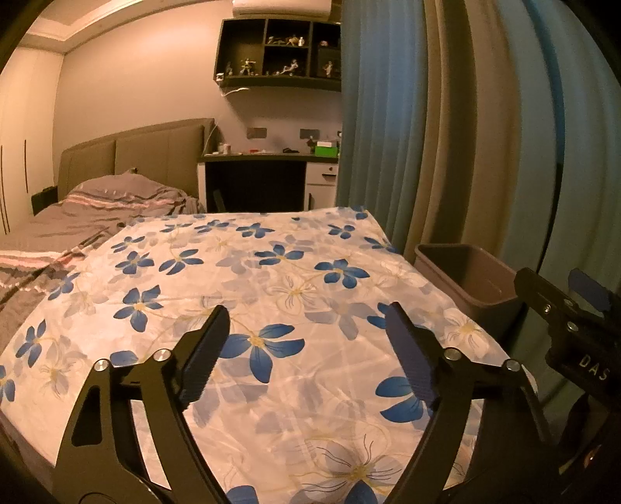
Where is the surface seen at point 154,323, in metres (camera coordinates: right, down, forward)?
(-0.211, 0.106, 0.264)

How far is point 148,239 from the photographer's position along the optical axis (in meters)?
0.519

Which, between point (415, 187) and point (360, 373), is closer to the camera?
point (360, 373)

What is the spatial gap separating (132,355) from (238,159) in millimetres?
1391

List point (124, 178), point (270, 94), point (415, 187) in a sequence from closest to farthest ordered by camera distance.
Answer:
point (415, 187), point (124, 178), point (270, 94)

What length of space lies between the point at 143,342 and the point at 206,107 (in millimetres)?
2011

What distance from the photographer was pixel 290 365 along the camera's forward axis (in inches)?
9.39

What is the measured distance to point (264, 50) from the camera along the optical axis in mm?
1287

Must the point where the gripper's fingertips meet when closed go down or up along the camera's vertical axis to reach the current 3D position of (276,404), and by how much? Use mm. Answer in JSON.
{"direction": "down", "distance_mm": 117}

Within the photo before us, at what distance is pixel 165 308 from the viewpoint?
0.297 meters

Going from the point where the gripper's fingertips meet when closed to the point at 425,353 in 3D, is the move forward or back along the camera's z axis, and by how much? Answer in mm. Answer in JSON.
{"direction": "back", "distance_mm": 58}

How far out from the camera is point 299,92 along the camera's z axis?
5.628 feet

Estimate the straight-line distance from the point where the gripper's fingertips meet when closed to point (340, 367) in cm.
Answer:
15.2

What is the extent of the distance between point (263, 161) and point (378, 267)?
1.352 meters

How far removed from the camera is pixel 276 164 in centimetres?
154.8

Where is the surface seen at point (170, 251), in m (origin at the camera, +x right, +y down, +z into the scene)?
(-0.309, 0.010, 0.468)

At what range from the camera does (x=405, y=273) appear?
0.433 metres

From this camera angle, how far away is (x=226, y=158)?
136.5cm

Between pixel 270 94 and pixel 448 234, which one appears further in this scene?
pixel 270 94

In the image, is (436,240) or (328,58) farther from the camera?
(328,58)

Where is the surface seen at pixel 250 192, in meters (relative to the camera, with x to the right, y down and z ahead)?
(-0.430, -0.407, 1.708)

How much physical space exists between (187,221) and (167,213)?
2.363ft

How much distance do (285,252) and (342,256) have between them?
12.2 centimetres

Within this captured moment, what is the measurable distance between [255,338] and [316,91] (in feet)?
6.793

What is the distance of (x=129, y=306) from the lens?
0.934 ft

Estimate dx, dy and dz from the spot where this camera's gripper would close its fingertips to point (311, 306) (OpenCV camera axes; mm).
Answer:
(7, 52, 212)

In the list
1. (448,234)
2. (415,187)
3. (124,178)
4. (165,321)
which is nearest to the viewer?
(165,321)
